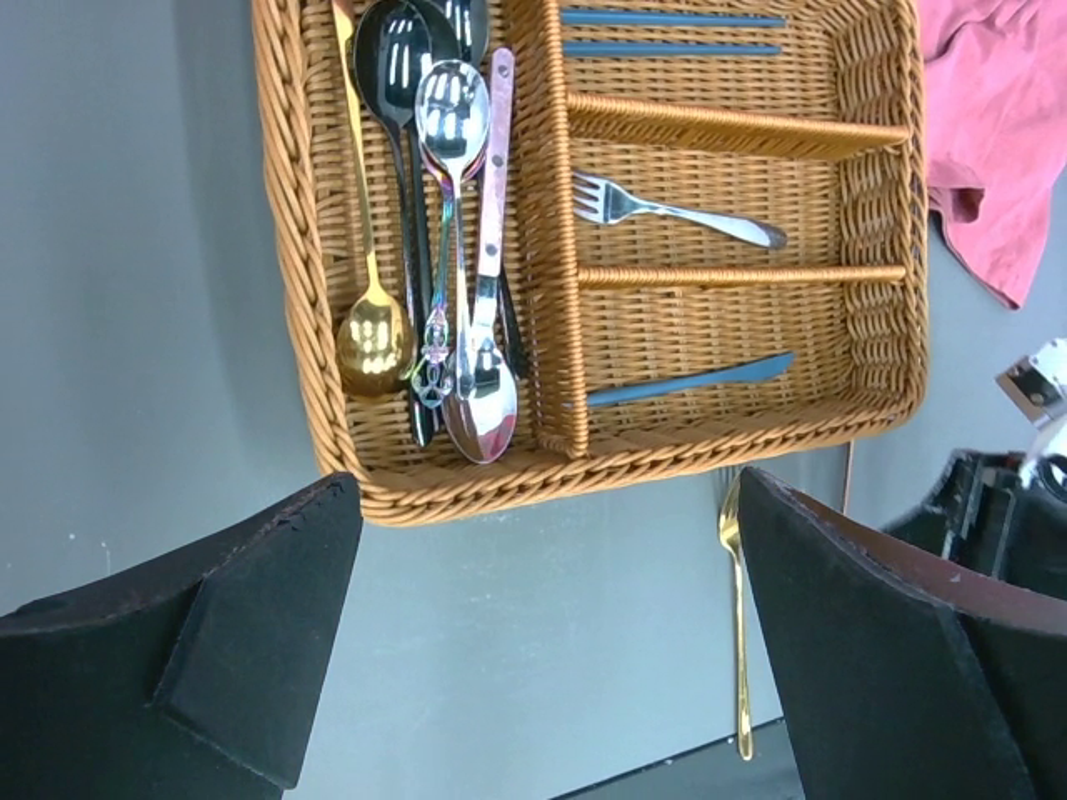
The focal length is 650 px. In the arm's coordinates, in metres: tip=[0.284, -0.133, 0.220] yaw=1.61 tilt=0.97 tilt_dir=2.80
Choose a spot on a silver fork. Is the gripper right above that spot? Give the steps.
Silver fork: at (676, 209)
Spot straight below the gripper: (364, 439)
Offset right in the picture ≈ 0.183 m
Offset up in the picture ≈ 0.135 m
Picture right, in the arm's axes = (cos(yaw), sin(yaw)) = (cos(1.61), sin(1.61)) = (-0.039, 0.999)
Picture up, in the arm's axes = (-sin(yaw), cos(yaw)) = (-0.999, -0.039)
Move = offset right * picture right + offset up * picture up = 0.183 * (-0.039, 0.999) + 0.135 * (-0.999, -0.039) = (-0.142, 0.178) m
New position = tip + move = (0.284, -0.133) + (-0.142, 0.178) = (0.142, 0.045) m
Length of the move = sqrt((-0.142)^2 + 0.178^2) = 0.228 m
Lined up (within 0.02 m)? 0.228 >= 0.02, so no
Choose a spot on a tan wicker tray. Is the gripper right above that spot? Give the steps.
Tan wicker tray: at (300, 300)
Spot straight below the gripper: (364, 439)
Offset right in the picture ≈ -0.037 m
Offset up in the picture ≈ 0.058 m
Picture right, in the arm's axes = (cos(yaw), sin(yaw)) = (cos(1.61), sin(1.61)) = (-0.039, 0.999)
Picture up, in the arm's axes = (-sin(yaw), cos(yaw)) = (-0.999, -0.039)
Move = offset right * picture right + offset up * picture up = -0.037 * (-0.039, 0.999) + 0.058 * (-0.999, -0.039) = (-0.056, -0.039) m
New position = tip + move = (0.284, -0.133) + (-0.056, -0.039) = (0.228, -0.172) m
Length of the move = sqrt((-0.056)^2 + (-0.039)^2) = 0.068 m
Lined up (within 0.02 m)? 0.068 >= 0.02, so no
